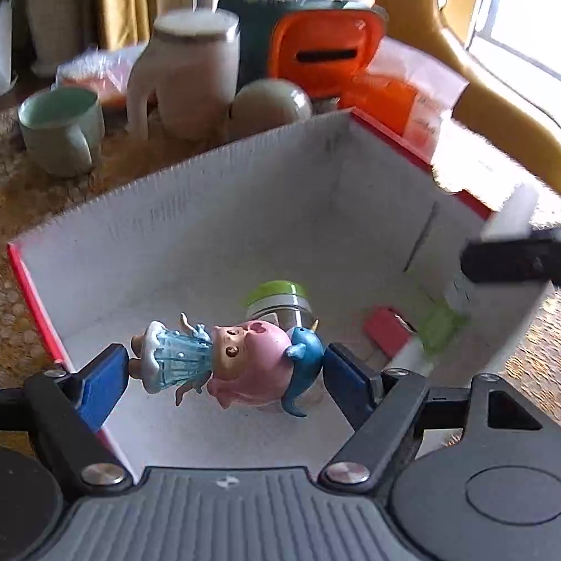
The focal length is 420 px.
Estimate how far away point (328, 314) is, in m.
0.310
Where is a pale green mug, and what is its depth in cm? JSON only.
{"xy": [61, 131], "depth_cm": 35.5}
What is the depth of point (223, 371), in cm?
14.5
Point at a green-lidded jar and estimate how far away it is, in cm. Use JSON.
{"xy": [278, 301], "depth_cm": 26.6}
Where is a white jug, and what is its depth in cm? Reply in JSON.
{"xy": [194, 72], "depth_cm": 38.5}
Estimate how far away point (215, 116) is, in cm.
43.0
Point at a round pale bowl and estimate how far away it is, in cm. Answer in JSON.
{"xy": [270, 106], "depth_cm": 38.4}
